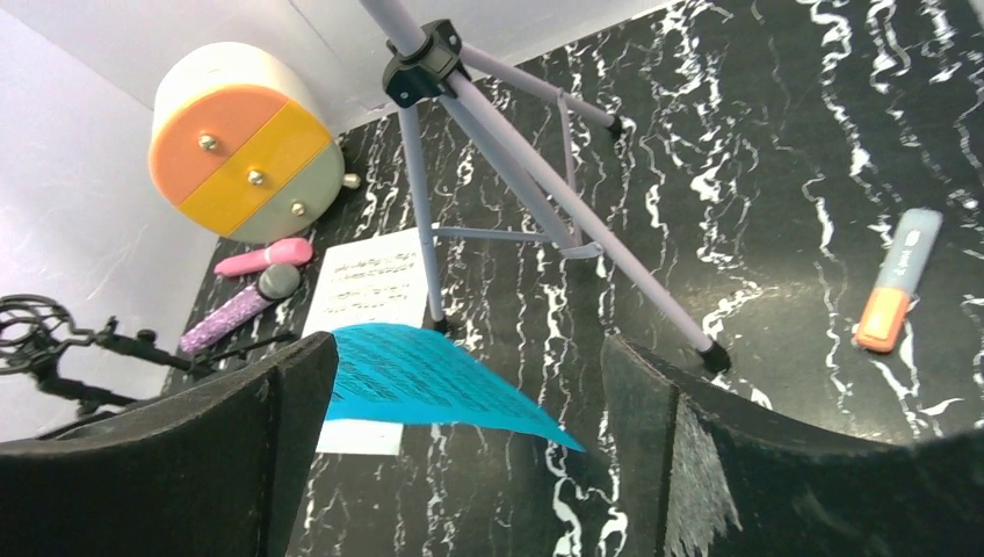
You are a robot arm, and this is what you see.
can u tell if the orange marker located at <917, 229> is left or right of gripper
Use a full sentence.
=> The lateral correction needed for the orange marker located at <917, 229> is to the right.
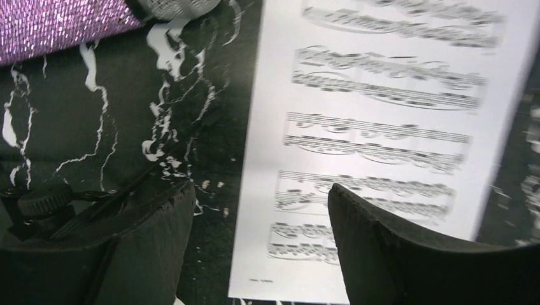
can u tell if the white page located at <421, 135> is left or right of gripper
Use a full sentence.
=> The lateral correction needed for the white page located at <421, 135> is to the right.
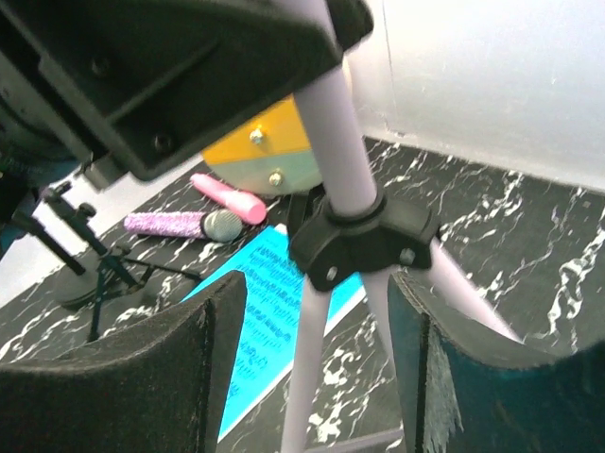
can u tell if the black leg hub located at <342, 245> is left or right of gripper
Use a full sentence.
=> The lateral correction needed for the black leg hub located at <342, 245> is to the right.
